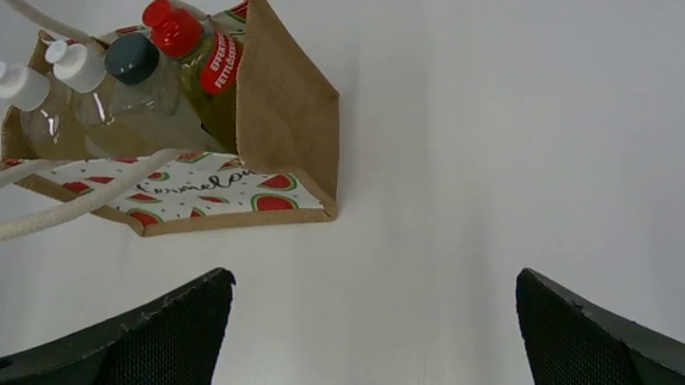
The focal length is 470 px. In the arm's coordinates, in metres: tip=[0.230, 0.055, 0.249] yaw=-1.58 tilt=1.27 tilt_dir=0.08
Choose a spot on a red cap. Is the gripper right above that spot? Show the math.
Red cap: pixel (173, 26)
Spot straight below the gripper: (463, 350)
Offset right in the picture: about -0.139 m
Offset up in the picture: about 0.174 m
Picture right, in the arm's axes = (cos(yaw), sin(yaw)) = (cos(-1.58), sin(-1.58)) = (-0.009, -1.000)
Picture up, in the arm's axes = (-sin(yaw), cos(yaw)) = (1.000, -0.009)
Move = offset right * picture right + offset up * picture up = -0.139 * (-0.009, -1.000) + 0.174 * (1.000, -0.009) = (0.175, 0.137) m
New position = tip + move = (0.230, 0.055) + (0.175, 0.137) = (0.405, 0.192) m
Distance to move = sqrt(0.175^2 + 0.137^2) = 0.222 m
Lined up (within 0.02 m)? 0.222 >= 0.02, so no
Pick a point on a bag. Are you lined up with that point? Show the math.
Bag: pixel (287, 112)
Spot straight below the gripper: (463, 350)
Offset right in the picture: about -0.120 m
Offset up in the picture: about 0.182 m
Picture right, in the arm's axes = (cos(yaw), sin(yaw)) = (cos(-1.58), sin(-1.58)) = (-0.009, -1.000)
Picture up, in the arm's axes = (-sin(yaw), cos(yaw)) = (1.000, -0.009)
Move = offset right * picture right + offset up * picture up = -0.120 * (-0.009, -1.000) + 0.182 * (1.000, -0.009) = (0.183, 0.118) m
New position = tip + move = (0.230, 0.055) + (0.183, 0.118) = (0.413, 0.173) m
Distance to move = sqrt(0.183^2 + 0.118^2) = 0.218 m
Lined up (within 0.02 m)? 0.218 >= 0.02, so no
